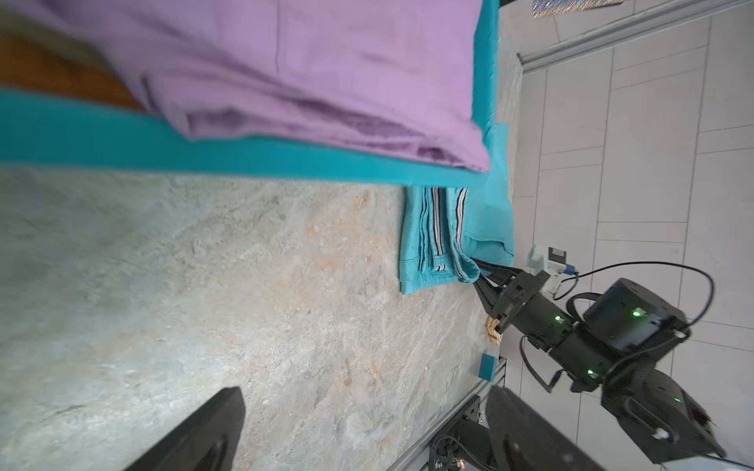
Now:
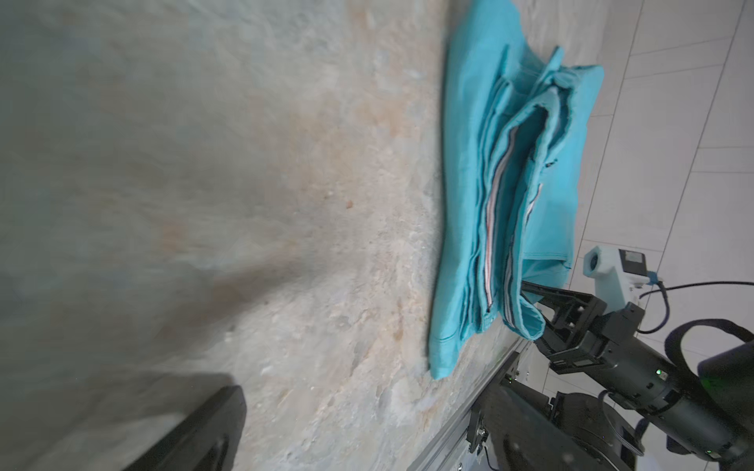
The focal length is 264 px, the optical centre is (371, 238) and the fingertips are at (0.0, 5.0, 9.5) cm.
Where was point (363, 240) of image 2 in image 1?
[318, 328]
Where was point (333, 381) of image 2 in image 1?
[303, 411]
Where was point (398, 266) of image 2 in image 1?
[344, 339]
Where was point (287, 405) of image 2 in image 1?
[275, 423]
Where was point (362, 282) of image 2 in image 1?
[319, 351]
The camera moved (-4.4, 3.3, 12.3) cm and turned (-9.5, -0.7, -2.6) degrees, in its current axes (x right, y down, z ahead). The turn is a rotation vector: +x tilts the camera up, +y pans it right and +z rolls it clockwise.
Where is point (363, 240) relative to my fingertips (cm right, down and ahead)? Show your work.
In image 1: (318, 328)
Lens distortion: small
Without the rotation = (318, 328) rotated by (9.5, 0.7, 2.6) degrees = (321, 279)
Shift in x = 321 - 363 = -42 px
Pixels from centre = 321 - 371 = -50 px
Depth = (focal length * move right - pixels from centre * move ahead) / shift = (264 * (-4.4) - (-50) * 12.3) / (-42) = (-1161.6 - (-615)) / (-42) = -546.6 / (-42) = 13.0 cm
Right of the camera = (x - centre x) * depth / focal length = (363 - 371) * 13.0 / 264 = -0.4 cm
Down from the camera = (y - centre y) * depth / focal length = (240 - 238) * 13.0 / 264 = 0.1 cm
Offset = (right, down, depth) - fingertips = (-0.4, 0.1, 13.0) - (0.0, 5.0, 9.5) = (-0.4, -4.9, 3.5) cm
If I closed now, would that point be between the fingertips? no
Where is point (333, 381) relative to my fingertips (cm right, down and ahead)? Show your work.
In image 1: (303, 411)
Lens distortion: small, but non-square pixels can throw off triangulation
Depth by eye ≈ 13.6 cm
Right of the camera ≈ -1.9 cm
Down from the camera ≈ 6.9 cm
Offset = (right, down, depth) - fingertips = (-1.9, 6.9, 13.6) - (0.0, 5.0, 9.5) = (-1.9, 1.9, 4.1) cm
If I closed now, would that point be between the fingertips? no
